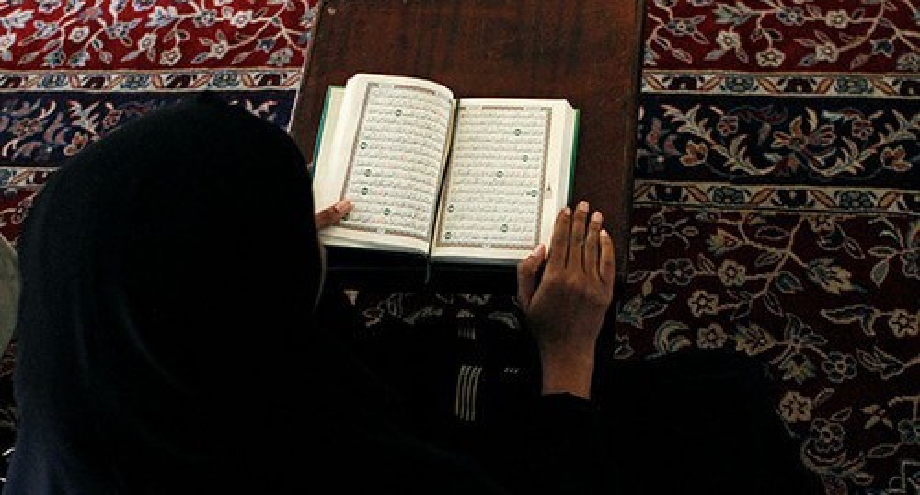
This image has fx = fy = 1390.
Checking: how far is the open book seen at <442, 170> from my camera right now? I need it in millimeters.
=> About 1521 mm.
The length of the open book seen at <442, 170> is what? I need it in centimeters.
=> Probably 28 cm.
